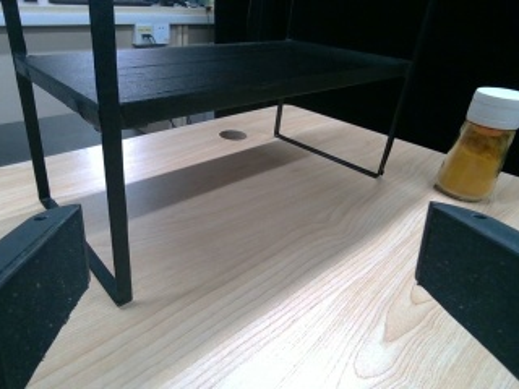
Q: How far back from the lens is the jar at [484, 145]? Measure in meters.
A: Roughly 0.503 m.
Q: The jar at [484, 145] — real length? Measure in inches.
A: Around 6.6 in long.
